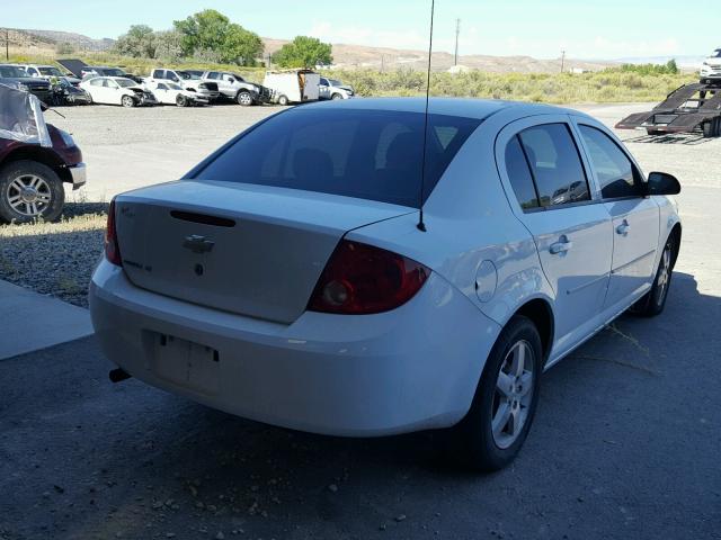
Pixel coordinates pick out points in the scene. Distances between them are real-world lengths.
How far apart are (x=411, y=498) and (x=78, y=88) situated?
37.0 metres

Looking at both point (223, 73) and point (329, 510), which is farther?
point (223, 73)

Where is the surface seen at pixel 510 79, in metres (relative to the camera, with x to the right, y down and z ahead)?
(13.21, -16.77, 65.38)

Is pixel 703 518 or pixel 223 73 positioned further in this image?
pixel 223 73

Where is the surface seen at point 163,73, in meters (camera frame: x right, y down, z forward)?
(-10.50, -10.50, 39.75)

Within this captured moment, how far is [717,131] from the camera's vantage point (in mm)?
24812

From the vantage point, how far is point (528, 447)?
12.2ft

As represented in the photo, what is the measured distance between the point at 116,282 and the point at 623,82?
62346 millimetres

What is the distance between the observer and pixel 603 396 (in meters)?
4.39

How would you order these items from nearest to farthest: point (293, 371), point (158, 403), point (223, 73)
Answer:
1. point (293, 371)
2. point (158, 403)
3. point (223, 73)

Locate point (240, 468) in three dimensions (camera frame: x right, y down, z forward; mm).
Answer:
(-549, 910, 3406)

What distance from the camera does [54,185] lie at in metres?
8.70

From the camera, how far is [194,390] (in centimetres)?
300

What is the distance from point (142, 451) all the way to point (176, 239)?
3.70 ft

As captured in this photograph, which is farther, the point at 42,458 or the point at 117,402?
the point at 117,402

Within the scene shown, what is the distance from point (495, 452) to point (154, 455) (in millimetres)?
1583

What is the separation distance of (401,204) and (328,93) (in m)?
40.1

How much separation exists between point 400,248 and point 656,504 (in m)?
1.65

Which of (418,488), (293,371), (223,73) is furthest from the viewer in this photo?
(223,73)

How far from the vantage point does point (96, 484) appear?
3.24m

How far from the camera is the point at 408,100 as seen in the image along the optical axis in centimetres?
416

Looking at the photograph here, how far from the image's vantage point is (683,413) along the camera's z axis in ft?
13.8

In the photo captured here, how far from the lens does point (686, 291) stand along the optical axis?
6.77m
